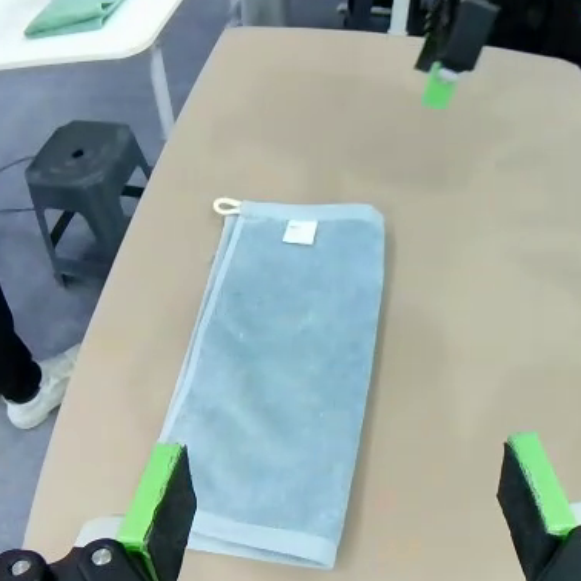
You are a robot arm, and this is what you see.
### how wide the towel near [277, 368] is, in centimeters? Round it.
17 cm

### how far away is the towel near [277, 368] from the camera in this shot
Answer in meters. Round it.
0.49 m

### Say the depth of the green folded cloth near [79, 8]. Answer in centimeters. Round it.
84 cm

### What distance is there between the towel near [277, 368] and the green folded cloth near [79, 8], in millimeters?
801 mm

